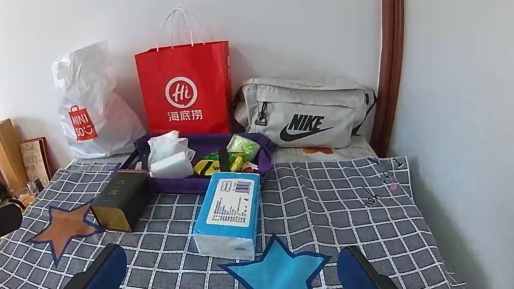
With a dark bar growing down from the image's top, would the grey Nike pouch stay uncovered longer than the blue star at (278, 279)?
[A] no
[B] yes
A
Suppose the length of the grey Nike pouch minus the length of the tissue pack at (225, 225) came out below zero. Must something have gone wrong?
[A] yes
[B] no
A
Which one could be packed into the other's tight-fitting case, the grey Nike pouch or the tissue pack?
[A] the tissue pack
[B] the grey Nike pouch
A
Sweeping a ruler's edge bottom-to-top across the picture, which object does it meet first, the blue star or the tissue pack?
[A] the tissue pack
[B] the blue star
B
